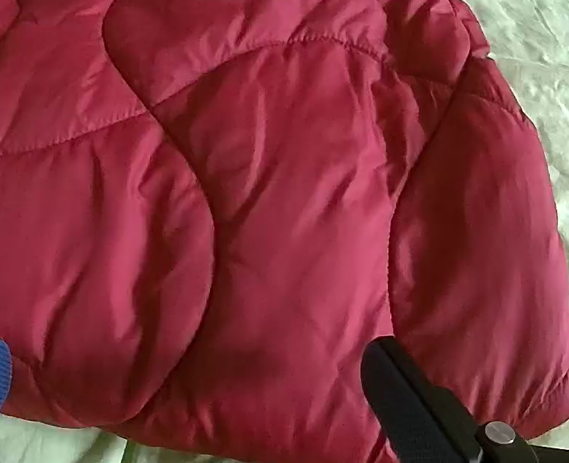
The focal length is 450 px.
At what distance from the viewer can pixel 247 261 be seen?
14.2cm

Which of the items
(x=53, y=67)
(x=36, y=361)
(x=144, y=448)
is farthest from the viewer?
(x=144, y=448)

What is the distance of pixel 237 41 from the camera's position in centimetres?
18.2

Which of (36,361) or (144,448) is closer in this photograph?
(36,361)

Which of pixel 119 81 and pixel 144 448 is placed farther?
pixel 144 448

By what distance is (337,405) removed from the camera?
13.4 centimetres

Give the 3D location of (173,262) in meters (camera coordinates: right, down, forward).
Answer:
(-0.035, 0.010, 0.142)

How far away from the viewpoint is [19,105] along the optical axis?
0.514ft

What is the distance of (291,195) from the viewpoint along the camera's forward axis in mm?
151

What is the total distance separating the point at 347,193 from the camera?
0.506 ft

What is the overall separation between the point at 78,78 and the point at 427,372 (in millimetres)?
174

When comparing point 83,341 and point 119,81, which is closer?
point 83,341

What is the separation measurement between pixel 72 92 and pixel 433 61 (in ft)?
0.536

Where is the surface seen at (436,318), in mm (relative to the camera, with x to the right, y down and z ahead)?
(52, 29, 144)

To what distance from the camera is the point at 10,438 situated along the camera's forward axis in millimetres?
183

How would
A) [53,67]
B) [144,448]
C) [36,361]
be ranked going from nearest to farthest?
[36,361], [53,67], [144,448]

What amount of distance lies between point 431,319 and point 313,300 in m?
0.042

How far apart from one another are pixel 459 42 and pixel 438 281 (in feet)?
0.410

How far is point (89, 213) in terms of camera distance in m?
0.143

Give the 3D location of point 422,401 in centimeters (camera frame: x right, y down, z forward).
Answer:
(3.0, 3.4, 8.5)

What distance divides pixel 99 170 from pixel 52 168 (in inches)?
0.75

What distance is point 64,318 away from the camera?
0.132 m

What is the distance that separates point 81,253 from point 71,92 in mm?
72
